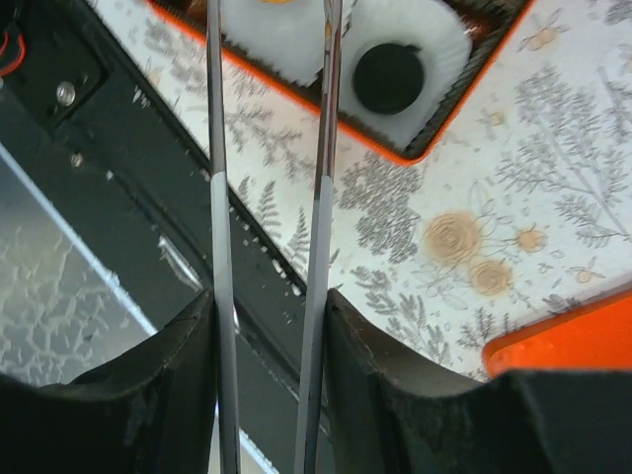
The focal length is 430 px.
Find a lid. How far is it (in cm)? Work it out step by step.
Position in the image: (388, 76)
Edge pixels: (353, 79), (424, 79)
Span in the image = 424 - 353 = 71 px
Physical span ~ 4.6 cm
Distance = focal length * physical span / span in the image = 430 * 4.6 / 71 = 27.9 cm
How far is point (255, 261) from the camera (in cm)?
33.9
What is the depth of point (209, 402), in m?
0.11
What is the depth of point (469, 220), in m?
0.31
